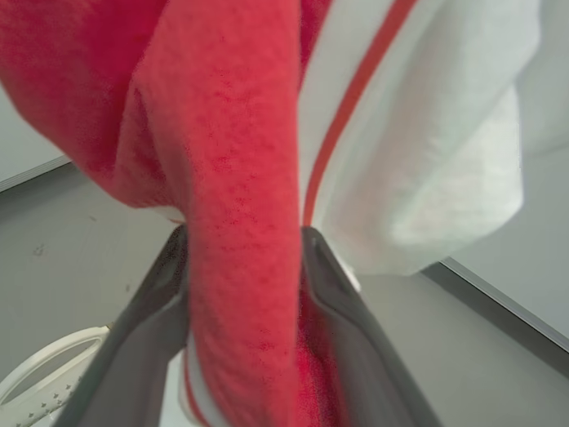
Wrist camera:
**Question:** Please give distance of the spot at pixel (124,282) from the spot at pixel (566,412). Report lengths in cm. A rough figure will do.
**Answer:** 67 centimeters

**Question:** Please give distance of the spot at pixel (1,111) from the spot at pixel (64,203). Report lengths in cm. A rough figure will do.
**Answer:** 20 centimeters

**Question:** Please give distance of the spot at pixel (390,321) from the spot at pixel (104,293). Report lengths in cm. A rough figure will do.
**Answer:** 44 centimeters

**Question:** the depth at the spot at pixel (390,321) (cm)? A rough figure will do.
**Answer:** 65 centimeters

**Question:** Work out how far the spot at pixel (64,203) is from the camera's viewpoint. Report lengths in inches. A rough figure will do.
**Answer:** 25 inches

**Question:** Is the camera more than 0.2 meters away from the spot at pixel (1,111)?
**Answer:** yes

